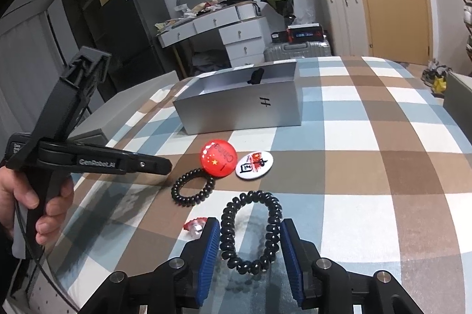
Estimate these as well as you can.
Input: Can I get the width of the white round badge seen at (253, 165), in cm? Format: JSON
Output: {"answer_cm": 4.2}
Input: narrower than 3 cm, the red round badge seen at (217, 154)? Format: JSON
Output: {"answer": false}
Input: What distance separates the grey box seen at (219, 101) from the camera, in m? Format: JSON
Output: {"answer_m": 0.263}
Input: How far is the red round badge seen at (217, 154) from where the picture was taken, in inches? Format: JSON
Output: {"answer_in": 8.8}
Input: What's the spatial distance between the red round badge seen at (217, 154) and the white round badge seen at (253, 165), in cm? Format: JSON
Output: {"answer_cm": 4.2}
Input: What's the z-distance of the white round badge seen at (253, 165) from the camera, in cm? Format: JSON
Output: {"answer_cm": 21.6}
